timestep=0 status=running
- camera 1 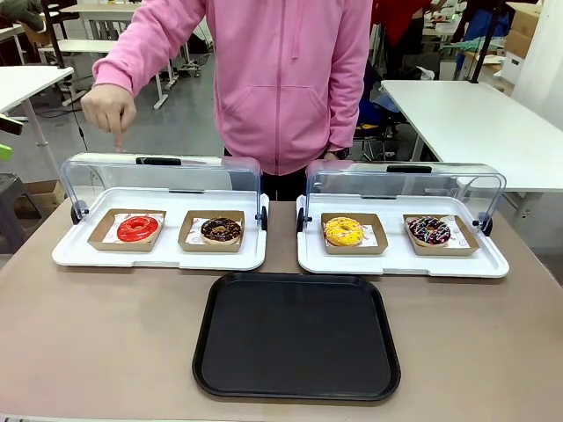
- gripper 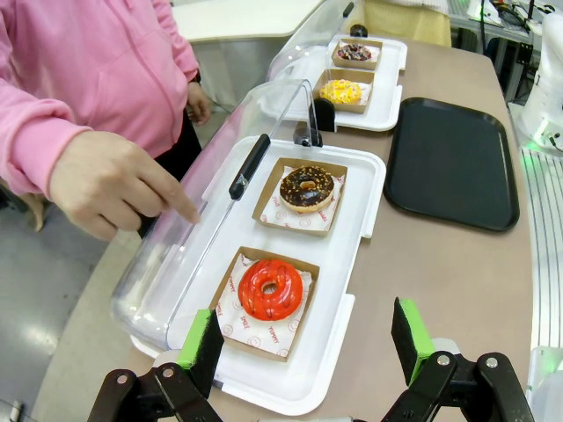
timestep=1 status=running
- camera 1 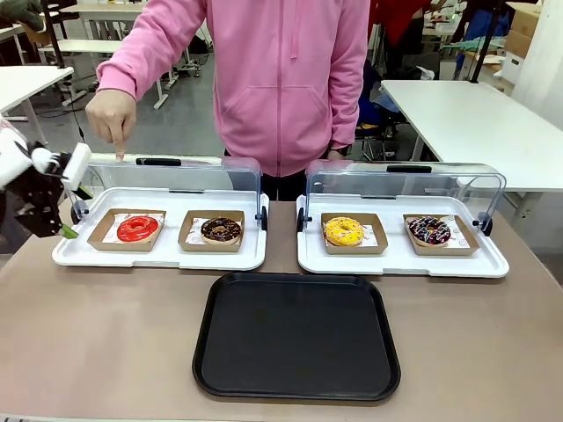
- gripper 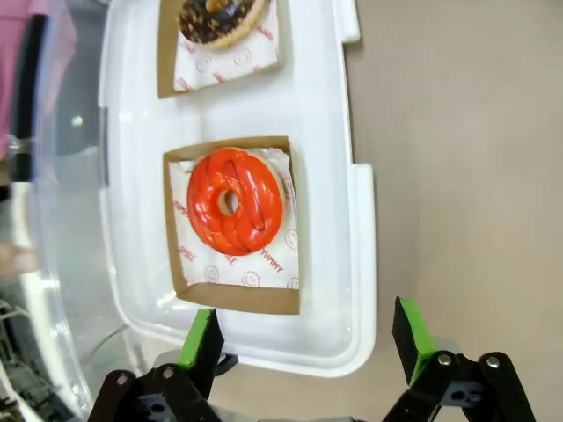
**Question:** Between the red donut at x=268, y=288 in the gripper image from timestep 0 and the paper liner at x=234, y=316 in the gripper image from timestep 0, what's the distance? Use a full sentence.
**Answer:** From the red donut at x=268, y=288 in the gripper image from timestep 0 to the paper liner at x=234, y=316 in the gripper image from timestep 0 it is 6.6 centimetres.

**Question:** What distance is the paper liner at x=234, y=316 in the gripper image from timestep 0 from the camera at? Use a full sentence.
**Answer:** The camera sees the paper liner at x=234, y=316 in the gripper image from timestep 0 at a depth of 45.1 centimetres.

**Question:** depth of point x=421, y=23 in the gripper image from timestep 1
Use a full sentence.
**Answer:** Measured from the camera, point x=421, y=23 in the gripper image from timestep 1 is 21.4 centimetres away.

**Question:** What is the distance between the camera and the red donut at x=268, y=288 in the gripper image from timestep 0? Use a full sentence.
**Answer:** The z-distance from the camera to the red donut at x=268, y=288 in the gripper image from timestep 0 is 45.6 centimetres.

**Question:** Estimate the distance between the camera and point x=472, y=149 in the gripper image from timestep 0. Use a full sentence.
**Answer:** The distance between the lens and point x=472, y=149 in the gripper image from timestep 0 is 58.1 centimetres.

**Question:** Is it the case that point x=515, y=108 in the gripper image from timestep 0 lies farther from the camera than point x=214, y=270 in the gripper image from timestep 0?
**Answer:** Yes

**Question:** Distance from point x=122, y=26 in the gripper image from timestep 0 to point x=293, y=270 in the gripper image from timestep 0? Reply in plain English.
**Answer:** Straight-line distance, point x=293, y=270 in the gripper image from timestep 0 to point x=122, y=26 in the gripper image from timestep 0: 57.7 centimetres.

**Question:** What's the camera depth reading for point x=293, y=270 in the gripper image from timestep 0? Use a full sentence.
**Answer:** The camera sees point x=293, y=270 in the gripper image from timestep 0 at a depth of 44.5 centimetres.

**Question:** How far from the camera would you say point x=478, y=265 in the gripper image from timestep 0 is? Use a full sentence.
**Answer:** The camera depth at point x=478, y=265 in the gripper image from timestep 0 is 44.1 centimetres.

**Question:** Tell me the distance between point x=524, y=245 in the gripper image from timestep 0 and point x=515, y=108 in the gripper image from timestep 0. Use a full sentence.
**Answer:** Measured in 3D, the distance from point x=524, y=245 in the gripper image from timestep 0 to point x=515, y=108 in the gripper image from timestep 0 is 67.2 centimetres.

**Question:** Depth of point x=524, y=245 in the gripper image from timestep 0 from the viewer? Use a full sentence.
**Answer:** The camera's distance to point x=524, y=245 in the gripper image from timestep 0 comes out to 44.2 centimetres.

